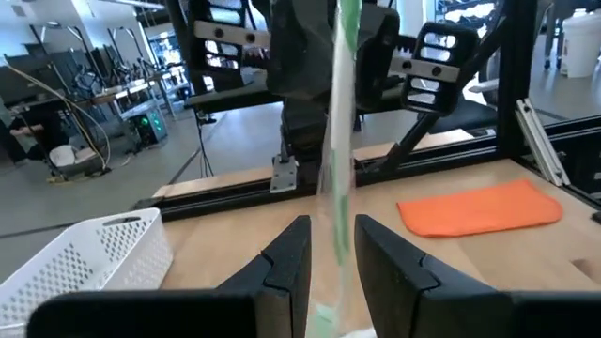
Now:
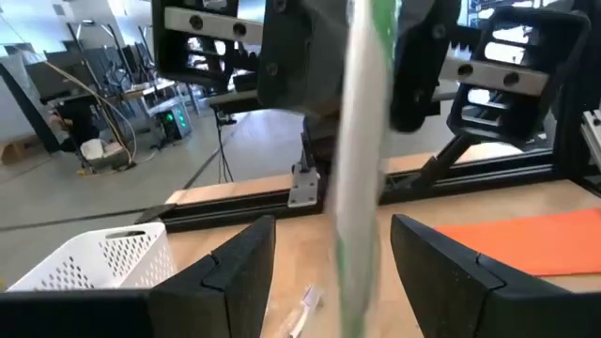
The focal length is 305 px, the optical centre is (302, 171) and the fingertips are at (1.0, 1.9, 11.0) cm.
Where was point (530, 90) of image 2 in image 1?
[449, 78]
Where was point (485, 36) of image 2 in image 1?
[419, 42]
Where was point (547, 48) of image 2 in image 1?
[457, 50]
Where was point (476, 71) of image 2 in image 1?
[414, 66]
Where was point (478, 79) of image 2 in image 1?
[415, 71]
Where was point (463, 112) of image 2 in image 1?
[408, 94]
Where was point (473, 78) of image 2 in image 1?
[412, 70]
